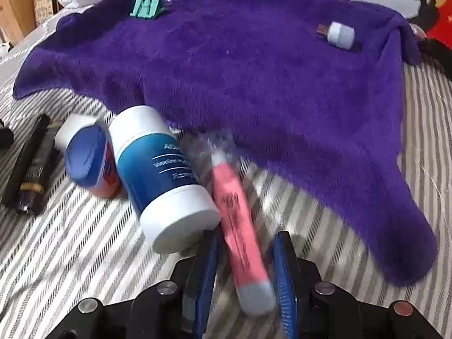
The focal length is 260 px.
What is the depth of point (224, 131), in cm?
13.6
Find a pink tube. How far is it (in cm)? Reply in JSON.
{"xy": [241, 223], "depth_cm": 12.1}
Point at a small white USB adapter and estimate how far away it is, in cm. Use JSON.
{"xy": [340, 34], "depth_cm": 20.4}
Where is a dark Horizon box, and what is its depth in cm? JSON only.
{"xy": [33, 164], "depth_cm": 14.1}
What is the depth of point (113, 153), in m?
0.127
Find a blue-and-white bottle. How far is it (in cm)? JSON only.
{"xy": [164, 177], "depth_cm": 11.0}
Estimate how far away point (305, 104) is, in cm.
17.2
